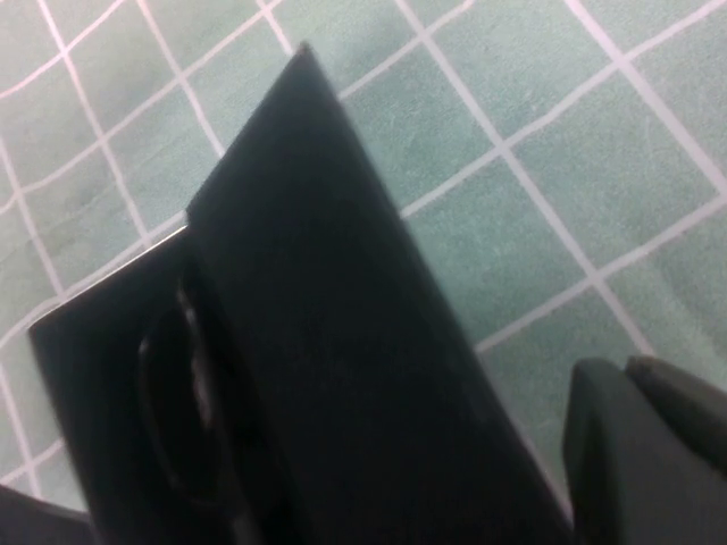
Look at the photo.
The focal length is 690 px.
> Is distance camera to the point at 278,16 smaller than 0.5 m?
Yep
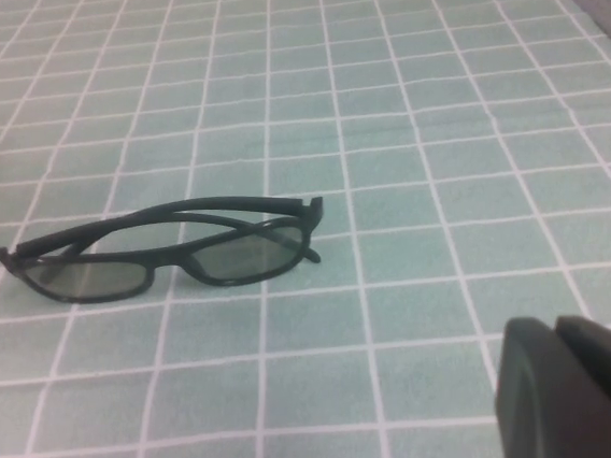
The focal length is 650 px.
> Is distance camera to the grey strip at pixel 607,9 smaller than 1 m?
Yep
